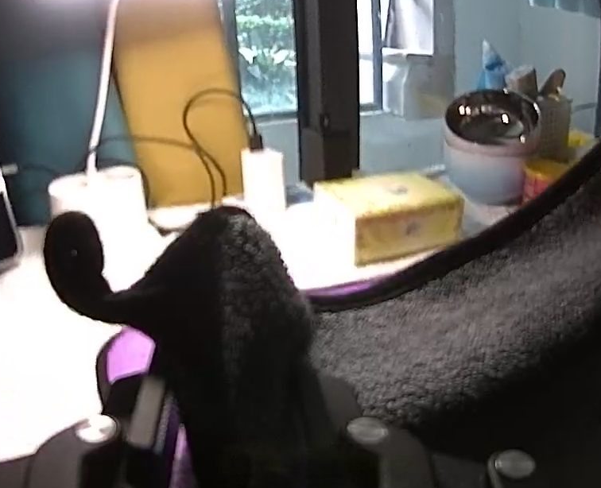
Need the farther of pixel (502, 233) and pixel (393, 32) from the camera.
pixel (393, 32)
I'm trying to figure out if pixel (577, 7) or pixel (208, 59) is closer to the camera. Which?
pixel (208, 59)
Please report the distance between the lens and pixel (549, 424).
14.1 centimeters
